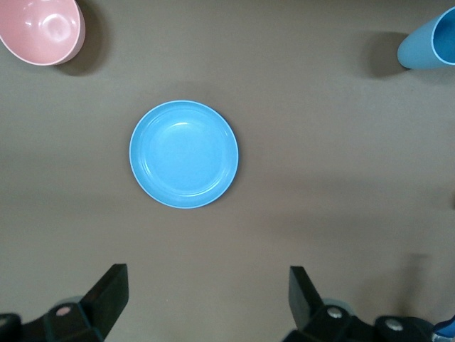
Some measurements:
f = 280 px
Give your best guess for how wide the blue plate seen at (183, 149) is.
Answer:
Just about 7.9 inches.
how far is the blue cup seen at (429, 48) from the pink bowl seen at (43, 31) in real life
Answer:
It's about 24.5 inches.
